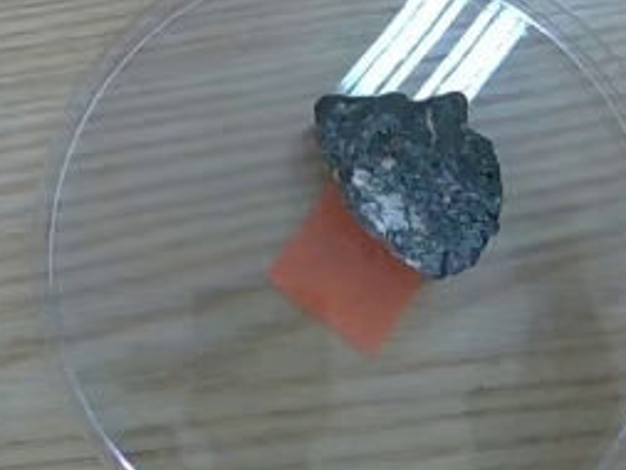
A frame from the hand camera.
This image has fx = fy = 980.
Q: Before I pick it up, is the grey stone wider than 4 centimetres? Reply YES or NO.
A: NO
